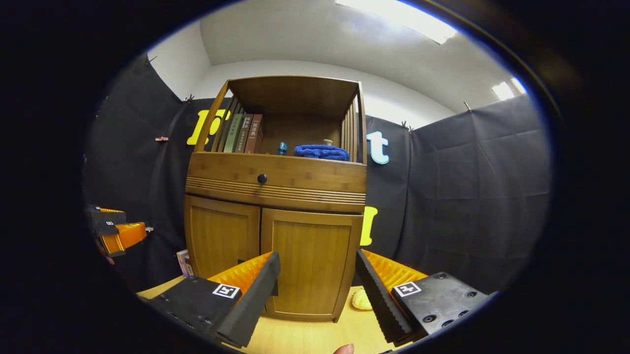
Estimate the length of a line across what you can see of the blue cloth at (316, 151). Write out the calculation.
Actual size ≈ 17.1 cm
Edge pixels: (294, 149), (349, 154)
Apparent size = √((349 - 294)² + (154 - 149)²) = 55 px
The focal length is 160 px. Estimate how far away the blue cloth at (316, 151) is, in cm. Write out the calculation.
Distance = focal length · actual size / apparent size = 160 · 17.1 / 55 = 49.7 cm
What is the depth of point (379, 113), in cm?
120.9
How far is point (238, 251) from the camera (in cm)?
38.0
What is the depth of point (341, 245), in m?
0.40
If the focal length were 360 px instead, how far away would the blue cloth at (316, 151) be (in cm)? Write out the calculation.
Distance = focal length · actual size / apparent size = 360 · 17.1 / 55 = 111.9 cm
